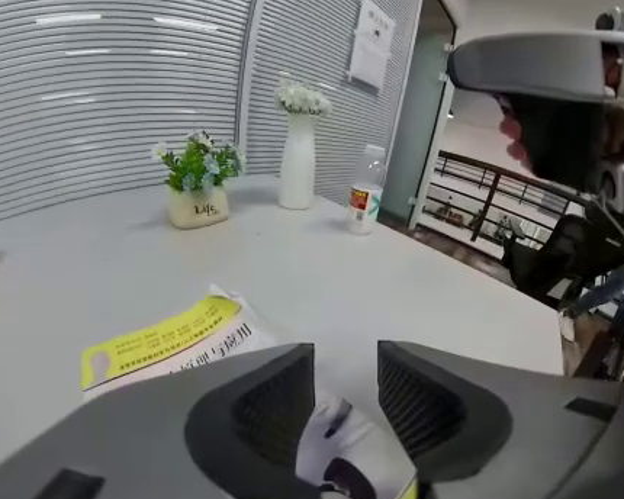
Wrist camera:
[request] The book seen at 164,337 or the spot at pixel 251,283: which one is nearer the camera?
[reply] the book seen at 164,337
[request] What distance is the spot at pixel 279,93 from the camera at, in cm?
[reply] 43.3 centimeters
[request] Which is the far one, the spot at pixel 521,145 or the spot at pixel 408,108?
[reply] the spot at pixel 408,108
